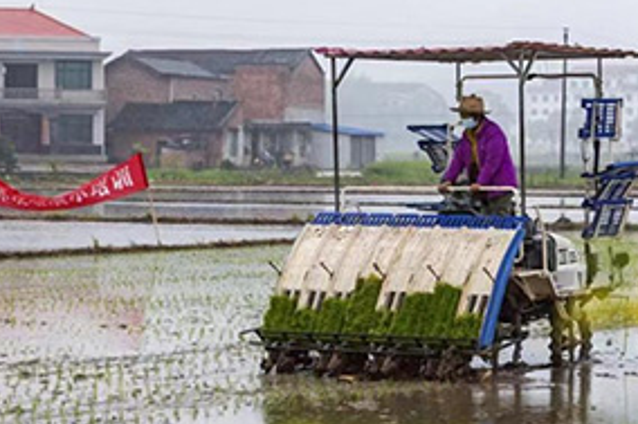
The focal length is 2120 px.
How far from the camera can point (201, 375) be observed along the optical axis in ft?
51.9

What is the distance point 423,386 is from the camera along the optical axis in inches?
585

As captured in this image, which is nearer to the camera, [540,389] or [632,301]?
[540,389]

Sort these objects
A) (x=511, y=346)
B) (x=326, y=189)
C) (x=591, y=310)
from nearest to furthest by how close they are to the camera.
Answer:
(x=511, y=346) → (x=591, y=310) → (x=326, y=189)

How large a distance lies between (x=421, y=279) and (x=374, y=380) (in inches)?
32.2

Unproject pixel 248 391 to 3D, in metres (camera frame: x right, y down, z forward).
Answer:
(-0.49, 1.26, 14.78)

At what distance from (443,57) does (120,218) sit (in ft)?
95.3

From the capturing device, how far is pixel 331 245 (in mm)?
16113

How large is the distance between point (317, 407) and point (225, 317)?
7152 millimetres

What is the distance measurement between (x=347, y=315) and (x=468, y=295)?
3.11 ft

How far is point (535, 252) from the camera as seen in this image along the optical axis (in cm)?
1634

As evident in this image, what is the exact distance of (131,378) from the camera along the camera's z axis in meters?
15.7

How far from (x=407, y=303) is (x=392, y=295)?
19 centimetres

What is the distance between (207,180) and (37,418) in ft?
217

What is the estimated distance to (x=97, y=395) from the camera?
14.6 meters

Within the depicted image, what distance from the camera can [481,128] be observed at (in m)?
16.1

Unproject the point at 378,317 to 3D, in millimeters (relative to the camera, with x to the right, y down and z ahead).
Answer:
(434, 770, 15409)

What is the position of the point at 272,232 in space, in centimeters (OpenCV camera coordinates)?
(-87, 38, 4021)

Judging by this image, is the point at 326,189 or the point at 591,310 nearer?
the point at 591,310

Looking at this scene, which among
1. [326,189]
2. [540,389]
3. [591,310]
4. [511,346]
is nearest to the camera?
[540,389]

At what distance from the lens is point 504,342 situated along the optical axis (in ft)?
52.2

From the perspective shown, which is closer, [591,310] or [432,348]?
[432,348]

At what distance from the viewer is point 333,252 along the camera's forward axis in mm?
16033
